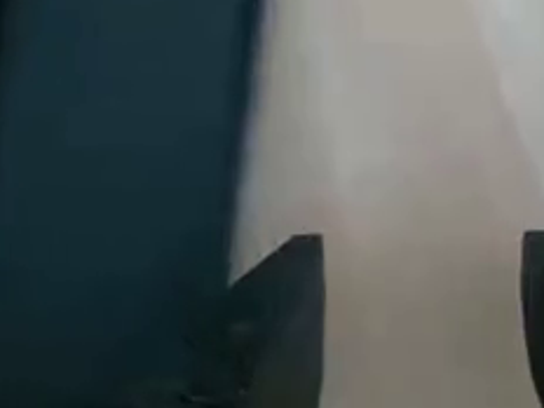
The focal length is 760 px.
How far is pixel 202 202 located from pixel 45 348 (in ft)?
0.11

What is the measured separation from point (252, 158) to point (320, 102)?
0.047 feet

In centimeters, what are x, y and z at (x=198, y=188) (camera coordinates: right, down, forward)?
(-1.1, -0.3, 12.4)

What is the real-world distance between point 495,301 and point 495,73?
0.122 feet

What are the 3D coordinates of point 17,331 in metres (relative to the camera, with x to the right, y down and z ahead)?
(-0.039, 0.019, 0.125)

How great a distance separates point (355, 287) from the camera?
0.389ft

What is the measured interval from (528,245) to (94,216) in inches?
2.66

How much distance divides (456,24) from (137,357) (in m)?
0.07

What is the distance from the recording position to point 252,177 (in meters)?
0.12

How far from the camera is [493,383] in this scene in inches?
4.53

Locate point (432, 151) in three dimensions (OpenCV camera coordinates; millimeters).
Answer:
(26, -9, 121)

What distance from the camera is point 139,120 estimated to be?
127 mm

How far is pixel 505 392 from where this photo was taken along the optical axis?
115mm

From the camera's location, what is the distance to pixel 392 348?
0.12 meters

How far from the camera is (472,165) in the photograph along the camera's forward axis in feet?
0.40

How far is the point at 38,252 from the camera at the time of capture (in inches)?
4.98

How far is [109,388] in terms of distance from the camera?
0.12 meters

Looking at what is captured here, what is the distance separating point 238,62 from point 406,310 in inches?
1.91
